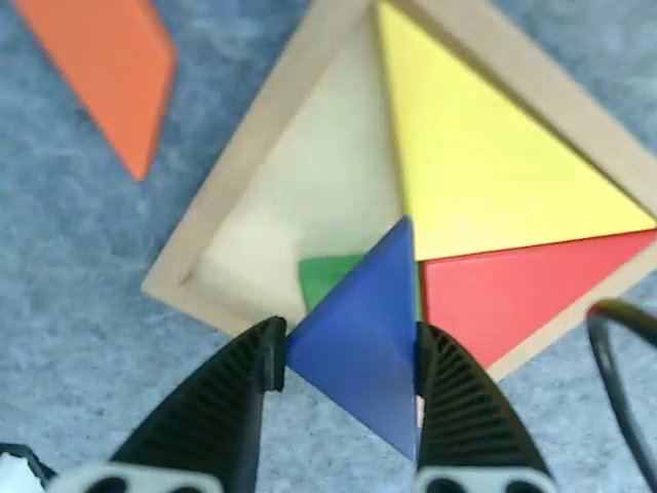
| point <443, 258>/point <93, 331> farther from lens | point <93, 331> |
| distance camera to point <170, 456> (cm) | 7.8 |
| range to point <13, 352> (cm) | 16.9 |
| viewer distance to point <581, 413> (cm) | 18.7 |
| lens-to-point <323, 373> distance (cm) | 11.8 |
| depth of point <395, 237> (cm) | 10.5 |
